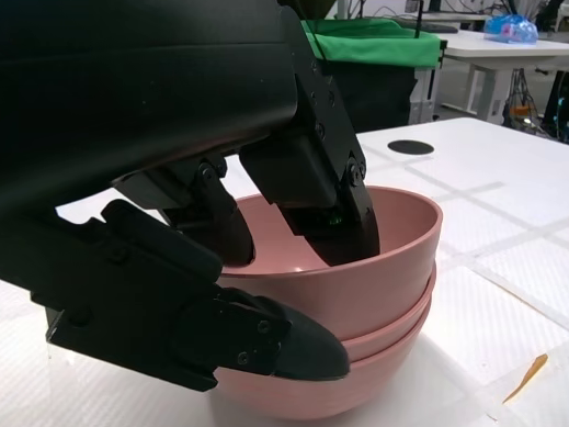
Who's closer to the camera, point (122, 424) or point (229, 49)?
point (229, 49)
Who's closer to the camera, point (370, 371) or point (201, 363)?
point (201, 363)
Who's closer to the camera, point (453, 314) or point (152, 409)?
point (152, 409)
